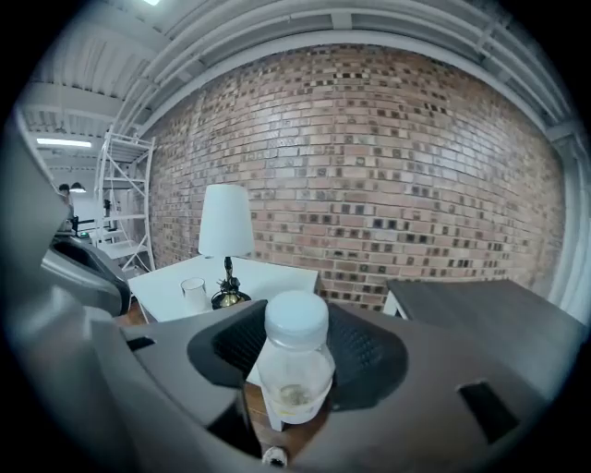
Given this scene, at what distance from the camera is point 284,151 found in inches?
27.95

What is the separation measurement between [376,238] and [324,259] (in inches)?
11.45

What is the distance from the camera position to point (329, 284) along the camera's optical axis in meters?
0.750

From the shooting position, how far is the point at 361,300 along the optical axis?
2.336 ft

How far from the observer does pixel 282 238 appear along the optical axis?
0.787m

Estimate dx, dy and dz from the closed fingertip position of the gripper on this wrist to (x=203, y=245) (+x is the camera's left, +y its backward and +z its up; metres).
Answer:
(0.229, -0.203, 0.024)

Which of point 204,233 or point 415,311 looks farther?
point 415,311

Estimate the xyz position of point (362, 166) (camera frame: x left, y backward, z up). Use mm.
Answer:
(-325, -617, 335)

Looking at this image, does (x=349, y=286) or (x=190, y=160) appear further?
(x=190, y=160)

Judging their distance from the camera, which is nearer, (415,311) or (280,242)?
(415,311)

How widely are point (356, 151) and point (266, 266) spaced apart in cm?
79.2

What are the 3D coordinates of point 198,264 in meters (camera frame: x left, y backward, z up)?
(0.592, -0.714, -0.185)

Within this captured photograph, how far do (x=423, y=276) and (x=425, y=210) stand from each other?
36.7 centimetres

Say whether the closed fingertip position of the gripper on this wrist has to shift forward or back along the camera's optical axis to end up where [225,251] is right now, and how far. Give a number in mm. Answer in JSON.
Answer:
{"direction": "forward", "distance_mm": 202}

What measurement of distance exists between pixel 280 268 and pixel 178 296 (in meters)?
0.510

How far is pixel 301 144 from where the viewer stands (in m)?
0.680

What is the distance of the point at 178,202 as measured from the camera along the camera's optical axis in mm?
1012

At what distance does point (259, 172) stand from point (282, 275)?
1.967 feet

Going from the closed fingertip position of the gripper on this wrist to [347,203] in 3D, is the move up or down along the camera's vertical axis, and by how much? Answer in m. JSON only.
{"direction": "up", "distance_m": 0.204}

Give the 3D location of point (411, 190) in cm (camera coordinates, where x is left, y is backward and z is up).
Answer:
(-57.3, -56.6, 21.6)

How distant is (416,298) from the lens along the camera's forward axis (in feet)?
1.502

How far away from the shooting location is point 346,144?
2.030ft

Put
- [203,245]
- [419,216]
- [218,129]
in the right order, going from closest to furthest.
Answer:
1. [203,245]
2. [419,216]
3. [218,129]

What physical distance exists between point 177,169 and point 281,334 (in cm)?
155.9

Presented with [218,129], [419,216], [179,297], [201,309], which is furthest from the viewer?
[218,129]

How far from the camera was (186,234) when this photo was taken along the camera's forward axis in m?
1.023

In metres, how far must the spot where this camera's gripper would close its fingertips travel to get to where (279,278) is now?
0.576
